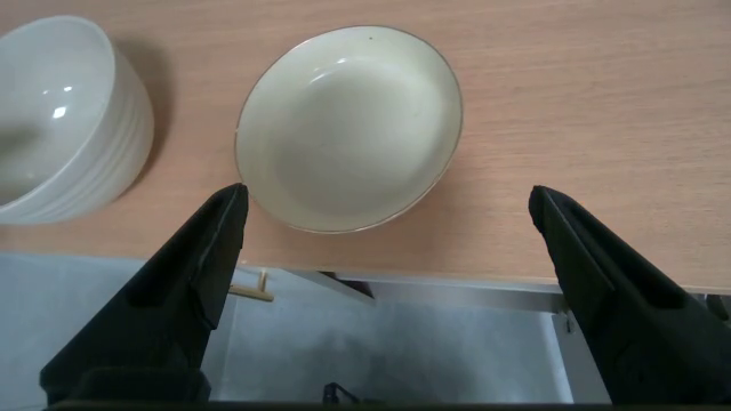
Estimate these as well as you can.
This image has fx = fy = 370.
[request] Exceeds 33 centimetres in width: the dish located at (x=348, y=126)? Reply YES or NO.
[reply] NO
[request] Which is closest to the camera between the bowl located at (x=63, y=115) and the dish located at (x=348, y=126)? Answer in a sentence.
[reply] The dish is closer.
